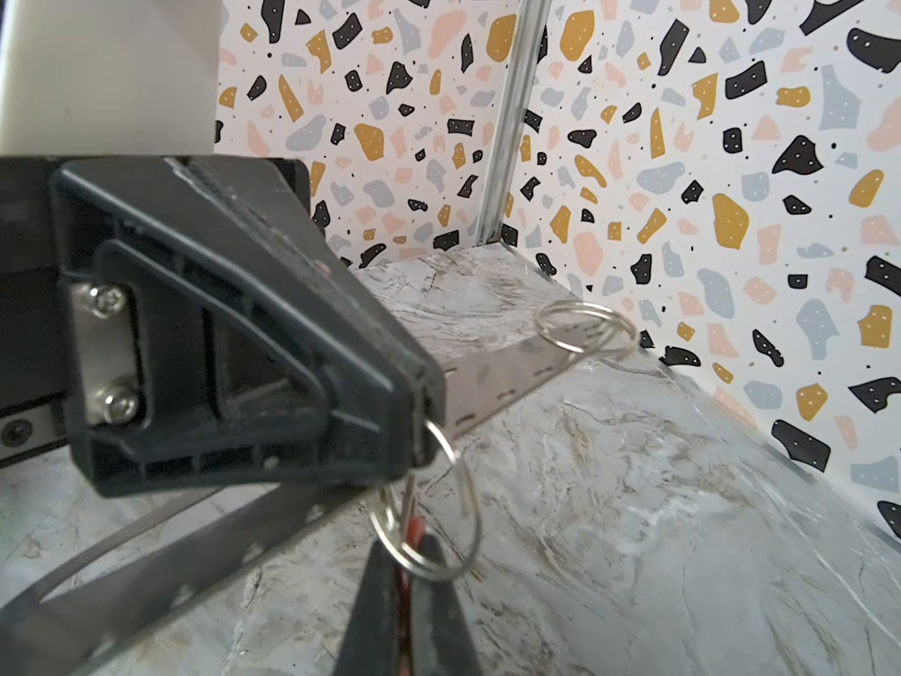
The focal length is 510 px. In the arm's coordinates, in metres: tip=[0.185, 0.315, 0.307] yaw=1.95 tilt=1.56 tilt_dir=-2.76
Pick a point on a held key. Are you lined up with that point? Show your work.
Held key: at (406, 570)
Where the gripper would land if lowered vertically: (399, 562)
Error right in the image ≈ 0.000 m
Error up in the image ≈ -0.008 m
Image right, in the arm's axes = (cos(yaw), sin(yaw)) = (cos(1.95), sin(1.95)) = (-0.370, 0.929)
Image up, in the arm's axes = (-sin(yaw), cos(yaw)) = (-0.929, -0.370)
Move = error right · image right + error up · image up = 0.000 · (-0.370, 0.929) + (-0.008) · (-0.929, -0.370) = (0.007, 0.003) m
Target = tip + move = (0.185, 0.315) + (0.007, 0.003) = (0.192, 0.318) m
Distance to move = √(0.007² + 0.003²) = 0.008 m
Lined up (within 0.02 m)? 0.008 < 0.02, so yes
